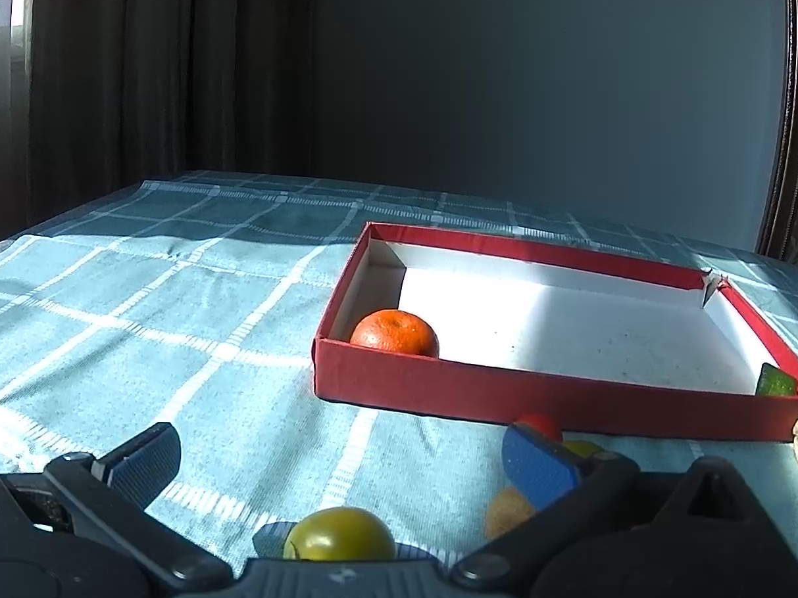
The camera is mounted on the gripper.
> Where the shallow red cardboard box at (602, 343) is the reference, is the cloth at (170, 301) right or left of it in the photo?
left
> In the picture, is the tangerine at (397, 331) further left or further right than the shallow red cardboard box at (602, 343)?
left
